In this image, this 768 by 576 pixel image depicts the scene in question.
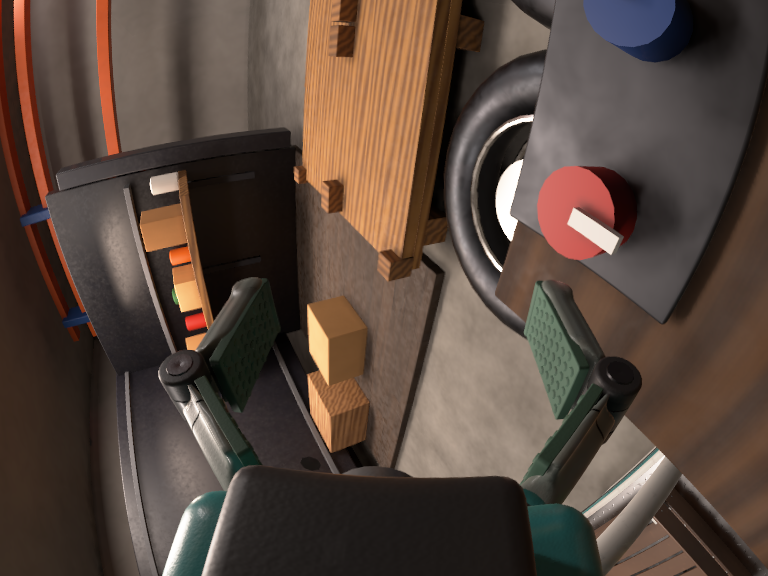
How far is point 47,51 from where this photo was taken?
2844 mm

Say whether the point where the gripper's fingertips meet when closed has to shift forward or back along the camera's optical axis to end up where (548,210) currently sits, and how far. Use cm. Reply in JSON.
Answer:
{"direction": "forward", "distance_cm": 6.1}

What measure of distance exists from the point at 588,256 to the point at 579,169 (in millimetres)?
47

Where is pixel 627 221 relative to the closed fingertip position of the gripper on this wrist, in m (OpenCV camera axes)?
(0.125, -0.042, 0.034)

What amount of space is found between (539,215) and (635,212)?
0.058m

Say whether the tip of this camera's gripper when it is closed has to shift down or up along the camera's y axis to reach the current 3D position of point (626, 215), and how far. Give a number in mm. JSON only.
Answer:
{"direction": "up", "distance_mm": 45}

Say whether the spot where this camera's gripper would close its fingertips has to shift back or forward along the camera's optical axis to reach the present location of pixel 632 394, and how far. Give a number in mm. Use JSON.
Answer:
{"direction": "back", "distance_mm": 57}

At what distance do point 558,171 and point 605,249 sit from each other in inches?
2.02

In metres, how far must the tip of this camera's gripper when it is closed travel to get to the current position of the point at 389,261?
1.439

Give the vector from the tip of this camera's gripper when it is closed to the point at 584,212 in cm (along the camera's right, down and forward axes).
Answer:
(9.9, -4.6, 3.7)

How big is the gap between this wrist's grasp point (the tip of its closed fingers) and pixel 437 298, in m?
1.701

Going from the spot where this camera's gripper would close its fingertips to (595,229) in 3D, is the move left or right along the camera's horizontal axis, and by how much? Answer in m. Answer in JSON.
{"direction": "right", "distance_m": 0.101}

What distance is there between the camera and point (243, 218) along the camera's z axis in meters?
3.234

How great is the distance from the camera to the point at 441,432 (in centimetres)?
210.3

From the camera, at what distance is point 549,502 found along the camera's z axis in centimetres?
6.6

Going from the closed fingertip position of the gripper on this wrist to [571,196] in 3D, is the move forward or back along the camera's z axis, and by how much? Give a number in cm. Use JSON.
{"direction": "forward", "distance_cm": 4.5}

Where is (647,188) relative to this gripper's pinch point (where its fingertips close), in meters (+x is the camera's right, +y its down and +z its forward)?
(0.139, -0.061, 0.029)

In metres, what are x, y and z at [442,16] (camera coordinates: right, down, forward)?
(0.199, -0.924, 1.025)

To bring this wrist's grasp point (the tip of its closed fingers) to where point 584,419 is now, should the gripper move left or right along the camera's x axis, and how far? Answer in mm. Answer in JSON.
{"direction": "right", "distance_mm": 41}

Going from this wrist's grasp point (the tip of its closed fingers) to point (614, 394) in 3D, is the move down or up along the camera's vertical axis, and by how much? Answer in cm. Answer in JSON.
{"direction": "down", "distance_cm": 2.1}
